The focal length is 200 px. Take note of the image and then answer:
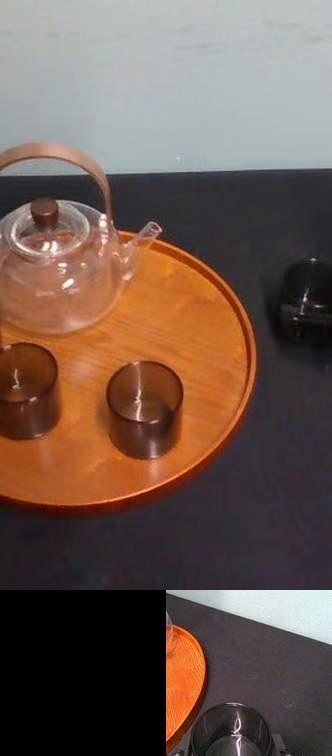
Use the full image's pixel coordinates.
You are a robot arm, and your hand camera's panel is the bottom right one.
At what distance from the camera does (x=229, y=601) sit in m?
0.423

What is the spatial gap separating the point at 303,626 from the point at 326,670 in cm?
10.6

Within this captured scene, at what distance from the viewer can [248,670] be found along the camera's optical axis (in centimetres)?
29.3

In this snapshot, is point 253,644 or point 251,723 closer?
point 251,723

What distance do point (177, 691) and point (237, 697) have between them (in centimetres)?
8.3

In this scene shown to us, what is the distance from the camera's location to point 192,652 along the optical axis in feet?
1.043

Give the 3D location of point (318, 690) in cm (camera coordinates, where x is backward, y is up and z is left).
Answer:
(-26.5, -2.4, -9.0)

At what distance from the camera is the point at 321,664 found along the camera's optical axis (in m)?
0.302

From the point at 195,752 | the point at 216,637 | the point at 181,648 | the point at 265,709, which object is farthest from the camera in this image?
the point at 216,637

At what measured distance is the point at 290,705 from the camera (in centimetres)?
24.7

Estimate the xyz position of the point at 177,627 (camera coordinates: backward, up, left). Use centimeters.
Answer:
(-35.5, 8.6, 13.4)

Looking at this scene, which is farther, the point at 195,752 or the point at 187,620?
the point at 187,620

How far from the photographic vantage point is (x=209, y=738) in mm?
184

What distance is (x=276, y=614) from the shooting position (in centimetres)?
37.8

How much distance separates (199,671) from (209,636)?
0.101 m

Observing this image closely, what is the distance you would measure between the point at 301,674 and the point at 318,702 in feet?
0.169

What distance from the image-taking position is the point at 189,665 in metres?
0.295

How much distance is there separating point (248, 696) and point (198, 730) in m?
0.099

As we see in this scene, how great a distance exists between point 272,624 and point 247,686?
0.578 feet

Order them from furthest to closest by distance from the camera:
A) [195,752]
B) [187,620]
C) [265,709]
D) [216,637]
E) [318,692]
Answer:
1. [187,620]
2. [216,637]
3. [318,692]
4. [265,709]
5. [195,752]

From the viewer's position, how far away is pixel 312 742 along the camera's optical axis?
21.2 cm

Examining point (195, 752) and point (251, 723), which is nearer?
point (195, 752)

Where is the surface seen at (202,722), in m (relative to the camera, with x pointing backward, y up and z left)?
(-0.172, -0.045, 0.043)
